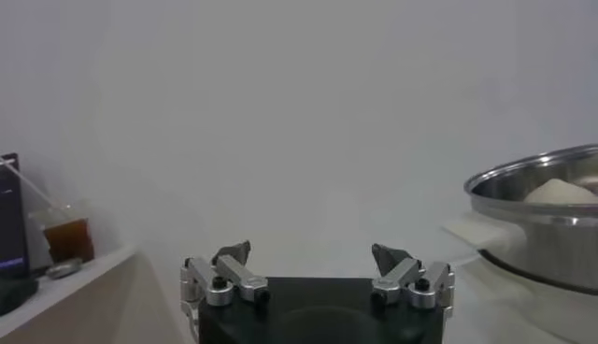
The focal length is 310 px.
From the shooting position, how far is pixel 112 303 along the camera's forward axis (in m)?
0.682

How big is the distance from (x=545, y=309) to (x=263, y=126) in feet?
1.691

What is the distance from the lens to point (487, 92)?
62.9 centimetres

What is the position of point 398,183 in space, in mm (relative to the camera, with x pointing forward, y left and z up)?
(648, -207, -22)

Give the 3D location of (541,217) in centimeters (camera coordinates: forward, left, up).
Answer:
(26.0, -20.6, -3.8)

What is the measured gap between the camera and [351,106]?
631mm

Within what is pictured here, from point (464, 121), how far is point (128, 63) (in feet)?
2.303

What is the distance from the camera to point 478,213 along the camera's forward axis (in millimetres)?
336

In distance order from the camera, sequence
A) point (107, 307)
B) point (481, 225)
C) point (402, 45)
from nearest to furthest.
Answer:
point (481, 225)
point (402, 45)
point (107, 307)

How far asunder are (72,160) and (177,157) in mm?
224

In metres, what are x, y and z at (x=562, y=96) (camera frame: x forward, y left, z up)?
(0.629, -0.541, 0.158)

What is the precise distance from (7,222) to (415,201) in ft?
2.712

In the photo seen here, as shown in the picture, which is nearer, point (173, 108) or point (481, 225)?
point (481, 225)

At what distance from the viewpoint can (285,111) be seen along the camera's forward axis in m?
0.632

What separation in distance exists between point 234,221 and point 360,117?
1.121 feet

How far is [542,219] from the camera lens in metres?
0.260

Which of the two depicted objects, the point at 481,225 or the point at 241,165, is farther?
the point at 241,165

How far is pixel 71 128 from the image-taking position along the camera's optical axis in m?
0.636

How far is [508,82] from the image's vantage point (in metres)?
0.627

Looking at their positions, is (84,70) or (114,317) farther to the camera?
(114,317)

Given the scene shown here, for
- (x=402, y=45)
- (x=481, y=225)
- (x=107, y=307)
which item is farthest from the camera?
(x=107, y=307)

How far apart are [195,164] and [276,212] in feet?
0.643

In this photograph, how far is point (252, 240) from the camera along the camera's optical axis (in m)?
0.662
